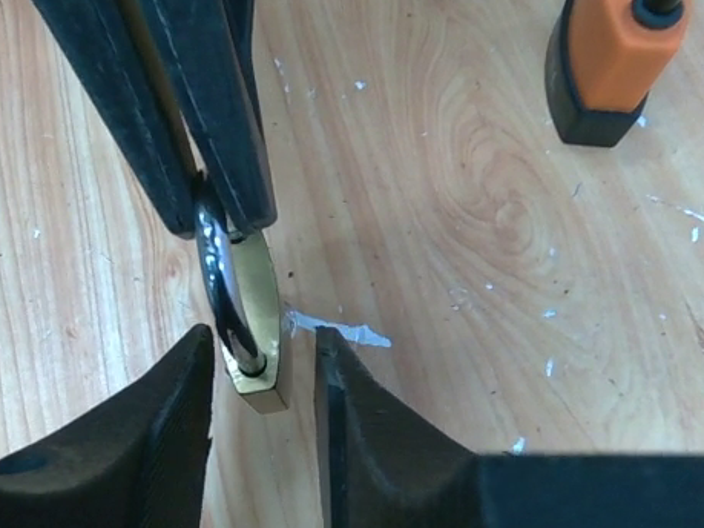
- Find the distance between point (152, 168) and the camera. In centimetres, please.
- Approx. 9.0 centimetres
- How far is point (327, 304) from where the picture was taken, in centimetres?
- Approx. 17.3 centimetres
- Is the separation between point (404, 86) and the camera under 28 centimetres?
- Yes
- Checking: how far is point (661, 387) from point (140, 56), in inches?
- Approx. 5.7 inches
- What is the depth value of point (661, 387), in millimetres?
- Approx. 167 millimetres
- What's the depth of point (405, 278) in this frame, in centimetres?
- Approx. 17.6 centimetres
